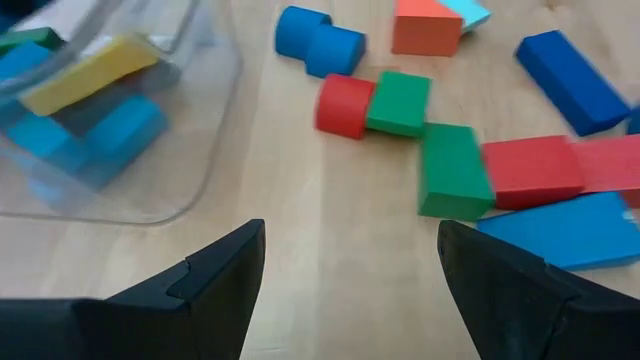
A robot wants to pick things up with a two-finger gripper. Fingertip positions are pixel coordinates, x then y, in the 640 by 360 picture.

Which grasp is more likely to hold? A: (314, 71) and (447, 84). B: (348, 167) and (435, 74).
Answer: B

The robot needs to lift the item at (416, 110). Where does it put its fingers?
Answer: [[304, 99], [443, 120]]

